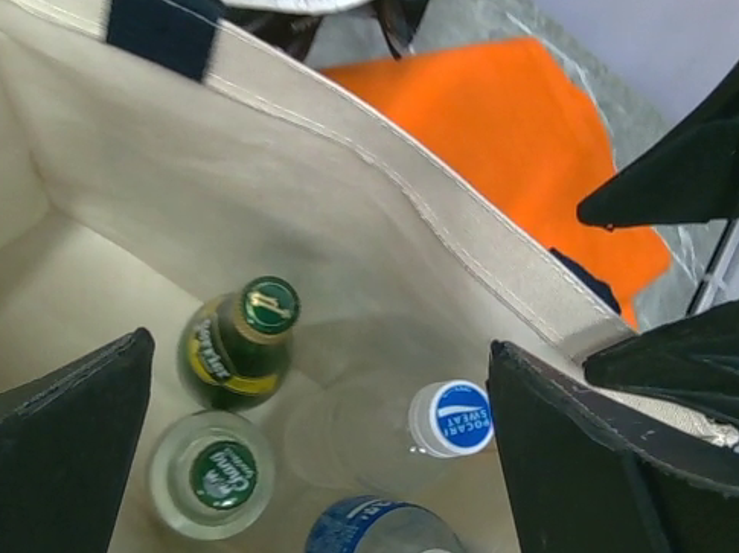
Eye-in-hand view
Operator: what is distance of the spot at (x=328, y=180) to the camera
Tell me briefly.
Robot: I'd estimate 24.5 centimeters.
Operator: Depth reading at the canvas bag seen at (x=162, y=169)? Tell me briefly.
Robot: Close to 29.2 centimeters.
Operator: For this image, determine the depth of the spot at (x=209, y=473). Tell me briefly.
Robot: It's 23.8 centimeters away.
